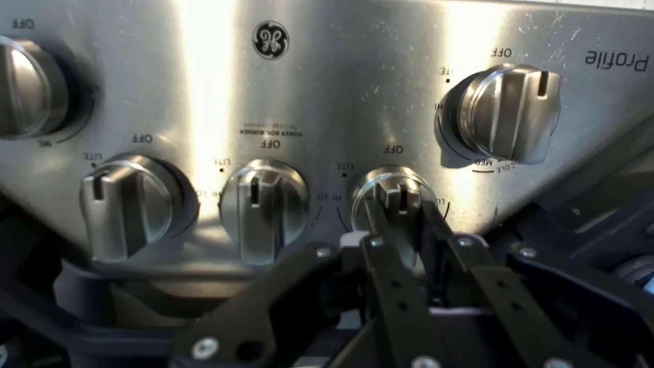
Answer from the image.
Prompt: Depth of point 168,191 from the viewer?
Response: 17.2 centimetres.

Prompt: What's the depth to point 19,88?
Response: 14.9 centimetres.

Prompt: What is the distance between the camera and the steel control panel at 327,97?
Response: 18.2 centimetres.

